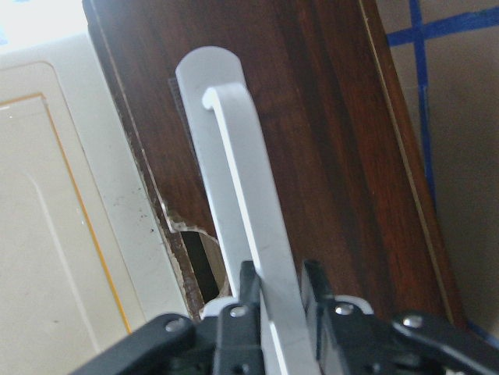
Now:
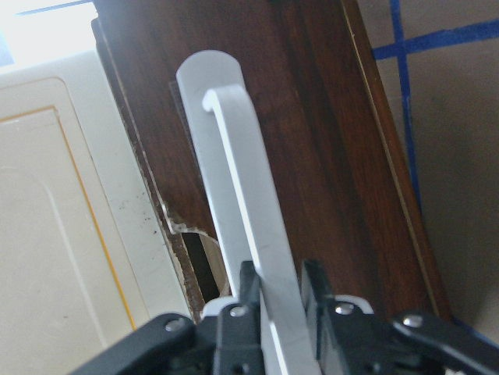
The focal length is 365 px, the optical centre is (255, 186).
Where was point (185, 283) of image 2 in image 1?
[185, 286]
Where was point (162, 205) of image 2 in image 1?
[161, 203]
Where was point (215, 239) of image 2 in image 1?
[215, 238]
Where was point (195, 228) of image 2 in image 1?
[194, 227]
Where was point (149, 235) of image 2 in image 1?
[145, 234]
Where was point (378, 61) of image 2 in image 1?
[392, 47]
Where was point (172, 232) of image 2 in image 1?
[172, 231]
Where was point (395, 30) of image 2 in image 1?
[413, 13]
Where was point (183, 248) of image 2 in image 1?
[182, 247]
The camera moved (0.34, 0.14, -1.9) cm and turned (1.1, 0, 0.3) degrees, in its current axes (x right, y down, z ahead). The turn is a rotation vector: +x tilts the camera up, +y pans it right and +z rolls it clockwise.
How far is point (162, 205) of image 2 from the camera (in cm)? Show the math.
In image 1: (161, 203)
Lens distortion: small
Without the rotation = (161, 203) rotated by (-1.1, 0, -0.3) degrees = (161, 211)
Parallax in y = 211 − 205 = 6 px, too small to triangulate
Depth ≈ 25.6 cm
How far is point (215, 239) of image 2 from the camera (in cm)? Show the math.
In image 1: (215, 238)
Lens distortion: small
Without the rotation = (215, 238) rotated by (-1.1, 0, -0.3) degrees = (215, 245)
Parallax in y = 245 − 239 = 6 px, too small to triangulate
Depth ≈ 26.3 cm
